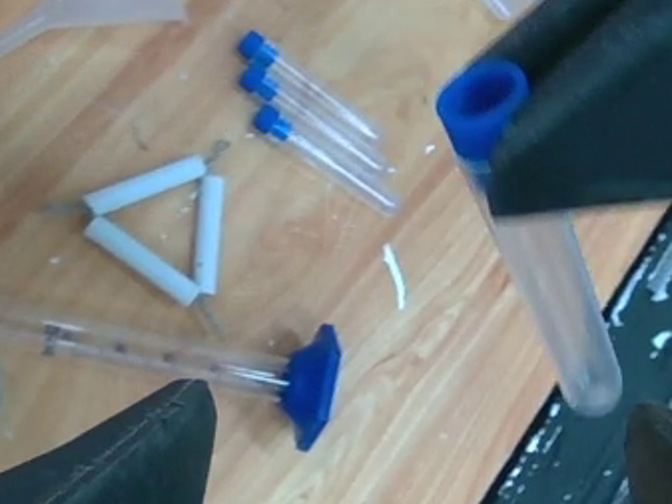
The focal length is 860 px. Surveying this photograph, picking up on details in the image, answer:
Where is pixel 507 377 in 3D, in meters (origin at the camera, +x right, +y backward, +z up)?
(0.093, -0.455, -0.068)

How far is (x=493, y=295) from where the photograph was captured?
459 millimetres

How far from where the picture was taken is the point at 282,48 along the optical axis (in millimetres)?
435

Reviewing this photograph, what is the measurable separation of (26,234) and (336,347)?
141 millimetres

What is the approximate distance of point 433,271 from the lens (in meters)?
0.448

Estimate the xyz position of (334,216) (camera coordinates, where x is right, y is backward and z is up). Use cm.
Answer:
(0.0, -43.3, 1.7)

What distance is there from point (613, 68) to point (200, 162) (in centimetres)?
31.1

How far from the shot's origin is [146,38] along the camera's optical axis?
0.412m

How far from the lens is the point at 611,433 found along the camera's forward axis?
47.4 cm

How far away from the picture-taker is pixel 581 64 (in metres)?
0.111

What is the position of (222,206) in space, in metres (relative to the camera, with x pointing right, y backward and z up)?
(-0.052, -0.414, 0.021)

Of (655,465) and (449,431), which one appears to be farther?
(449,431)

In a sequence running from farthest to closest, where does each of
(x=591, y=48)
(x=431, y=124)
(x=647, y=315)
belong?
1. (x=647, y=315)
2. (x=431, y=124)
3. (x=591, y=48)

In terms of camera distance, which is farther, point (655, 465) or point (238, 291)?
point (238, 291)

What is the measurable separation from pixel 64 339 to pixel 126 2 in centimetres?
14.9

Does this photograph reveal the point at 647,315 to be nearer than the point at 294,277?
No

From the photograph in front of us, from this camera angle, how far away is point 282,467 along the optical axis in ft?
1.335

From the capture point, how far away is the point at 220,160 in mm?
417

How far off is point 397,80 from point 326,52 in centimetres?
4.1

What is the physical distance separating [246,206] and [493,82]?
305 mm

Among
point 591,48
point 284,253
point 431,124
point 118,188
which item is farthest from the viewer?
point 431,124

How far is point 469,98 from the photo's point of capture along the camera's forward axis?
0.396ft

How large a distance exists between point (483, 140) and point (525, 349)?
0.362 metres
